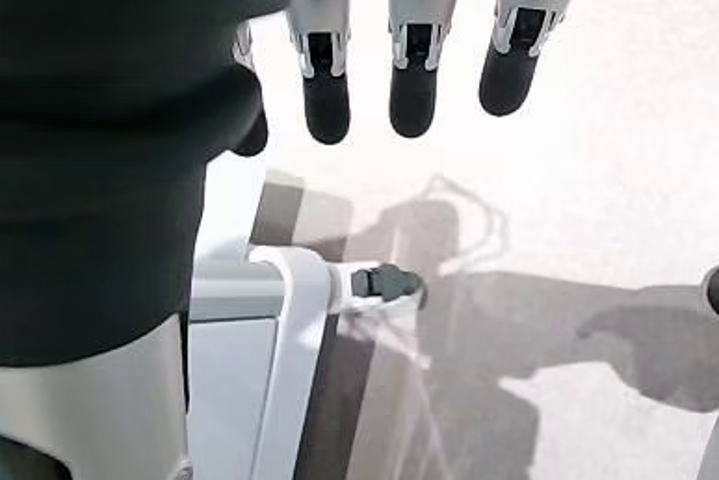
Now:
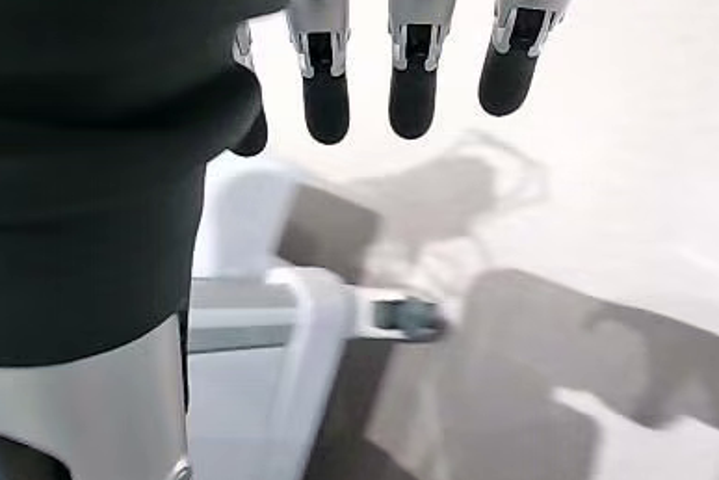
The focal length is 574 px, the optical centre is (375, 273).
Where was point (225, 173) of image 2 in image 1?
hidden
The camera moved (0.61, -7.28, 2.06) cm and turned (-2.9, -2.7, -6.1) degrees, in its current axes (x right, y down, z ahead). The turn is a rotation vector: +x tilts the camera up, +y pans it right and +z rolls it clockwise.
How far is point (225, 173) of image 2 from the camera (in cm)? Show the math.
Same point in image 1: hidden, so can't triangulate
Estimated depth: about 54.7 cm
